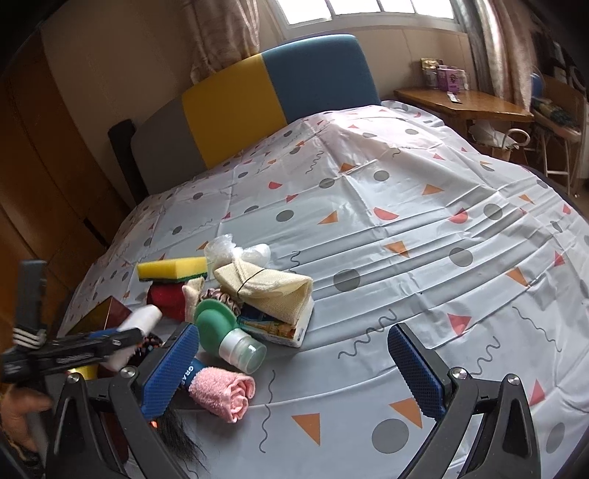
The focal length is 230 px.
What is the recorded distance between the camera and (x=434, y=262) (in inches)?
8.60

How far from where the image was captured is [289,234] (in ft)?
1.079

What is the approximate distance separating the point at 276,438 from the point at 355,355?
0.105 metres

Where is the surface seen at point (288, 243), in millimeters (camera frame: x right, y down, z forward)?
(-6, -20, 317)

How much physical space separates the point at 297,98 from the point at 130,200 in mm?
1300

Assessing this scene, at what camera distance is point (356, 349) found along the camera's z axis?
0.626 ft

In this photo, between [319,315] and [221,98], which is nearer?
[319,315]

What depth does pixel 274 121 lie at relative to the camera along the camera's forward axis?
0.732m

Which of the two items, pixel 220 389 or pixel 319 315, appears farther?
pixel 319 315

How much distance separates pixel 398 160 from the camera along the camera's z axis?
33.2 centimetres

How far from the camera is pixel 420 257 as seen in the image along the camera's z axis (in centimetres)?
23.0

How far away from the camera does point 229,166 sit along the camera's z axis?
29.00 inches

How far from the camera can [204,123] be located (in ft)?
2.434

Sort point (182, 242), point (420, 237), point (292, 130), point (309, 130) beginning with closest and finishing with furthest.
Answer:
point (420, 237) < point (182, 242) < point (309, 130) < point (292, 130)

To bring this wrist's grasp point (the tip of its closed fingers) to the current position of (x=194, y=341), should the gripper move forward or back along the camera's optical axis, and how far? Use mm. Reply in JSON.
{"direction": "back", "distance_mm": 27}

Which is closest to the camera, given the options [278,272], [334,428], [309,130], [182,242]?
[334,428]

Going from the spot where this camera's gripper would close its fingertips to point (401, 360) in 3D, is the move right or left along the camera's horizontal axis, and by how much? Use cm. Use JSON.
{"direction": "right", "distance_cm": 4.9}

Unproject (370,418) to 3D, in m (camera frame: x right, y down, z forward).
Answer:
(0.063, 0.132, 0.142)

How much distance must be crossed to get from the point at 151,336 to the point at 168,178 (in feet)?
2.850

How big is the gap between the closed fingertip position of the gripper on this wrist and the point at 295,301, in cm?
7.7

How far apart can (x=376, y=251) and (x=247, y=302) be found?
157 millimetres

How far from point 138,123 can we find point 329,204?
1255 mm

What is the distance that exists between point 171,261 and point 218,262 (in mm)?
66

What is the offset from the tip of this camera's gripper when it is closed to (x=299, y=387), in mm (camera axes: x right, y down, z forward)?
(5, 82, 53)

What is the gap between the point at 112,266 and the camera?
1.671ft

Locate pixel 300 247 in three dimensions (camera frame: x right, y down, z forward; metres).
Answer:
(0.010, -0.013, 0.304)

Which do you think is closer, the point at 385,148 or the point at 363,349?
the point at 363,349
